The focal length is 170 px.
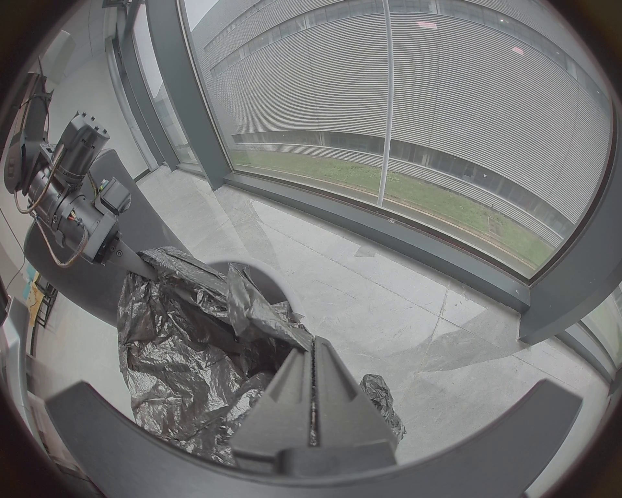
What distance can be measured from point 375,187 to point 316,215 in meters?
0.203

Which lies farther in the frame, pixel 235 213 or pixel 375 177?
pixel 235 213

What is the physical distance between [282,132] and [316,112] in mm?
165

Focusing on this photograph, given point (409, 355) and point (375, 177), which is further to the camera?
point (375, 177)

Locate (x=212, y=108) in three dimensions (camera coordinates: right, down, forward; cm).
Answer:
(-47.5, -68.2, 58.7)

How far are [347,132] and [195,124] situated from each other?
28.36 inches

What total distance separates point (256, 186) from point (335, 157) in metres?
0.373

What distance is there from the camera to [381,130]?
33.2cm

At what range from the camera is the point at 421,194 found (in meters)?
0.370

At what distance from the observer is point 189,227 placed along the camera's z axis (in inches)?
25.00

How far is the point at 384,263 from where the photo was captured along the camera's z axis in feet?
1.322

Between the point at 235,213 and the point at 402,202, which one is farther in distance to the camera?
the point at 235,213

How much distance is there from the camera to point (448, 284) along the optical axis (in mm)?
334

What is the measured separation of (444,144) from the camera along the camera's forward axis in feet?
0.853

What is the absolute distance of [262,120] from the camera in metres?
0.518

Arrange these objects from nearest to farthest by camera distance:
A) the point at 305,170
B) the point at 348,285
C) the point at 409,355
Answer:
1. the point at 409,355
2. the point at 348,285
3. the point at 305,170

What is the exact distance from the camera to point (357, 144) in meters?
0.396

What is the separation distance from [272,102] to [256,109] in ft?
0.322

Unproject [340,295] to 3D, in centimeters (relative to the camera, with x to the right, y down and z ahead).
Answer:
(6.8, 10.3, 37.4)

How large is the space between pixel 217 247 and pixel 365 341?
20.42 inches

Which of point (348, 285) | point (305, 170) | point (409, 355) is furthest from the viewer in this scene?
point (305, 170)

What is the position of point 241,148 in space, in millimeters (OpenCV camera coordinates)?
(-330, -484, 691)

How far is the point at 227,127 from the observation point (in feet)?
2.109
